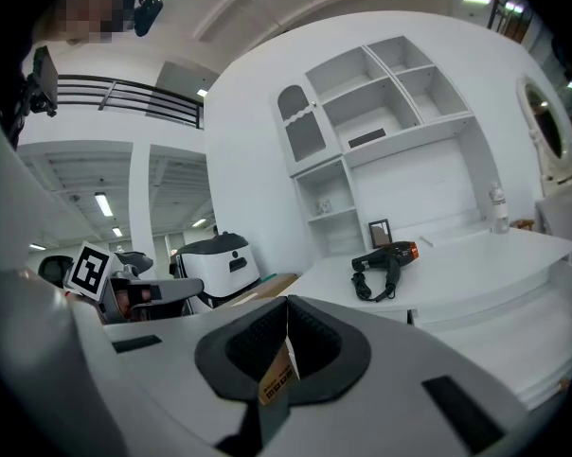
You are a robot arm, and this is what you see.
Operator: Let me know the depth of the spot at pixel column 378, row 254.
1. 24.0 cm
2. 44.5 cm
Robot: 2
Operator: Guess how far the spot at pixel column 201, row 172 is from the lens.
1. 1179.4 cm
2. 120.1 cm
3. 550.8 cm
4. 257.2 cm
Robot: 4
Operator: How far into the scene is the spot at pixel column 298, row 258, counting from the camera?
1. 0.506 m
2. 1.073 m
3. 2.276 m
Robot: 2
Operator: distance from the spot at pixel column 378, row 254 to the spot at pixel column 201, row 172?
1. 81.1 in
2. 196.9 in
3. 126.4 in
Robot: 3
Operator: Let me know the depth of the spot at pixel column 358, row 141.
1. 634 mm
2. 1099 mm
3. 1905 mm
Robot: 1
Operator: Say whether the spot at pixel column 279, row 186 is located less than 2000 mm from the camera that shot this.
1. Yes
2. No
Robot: 1
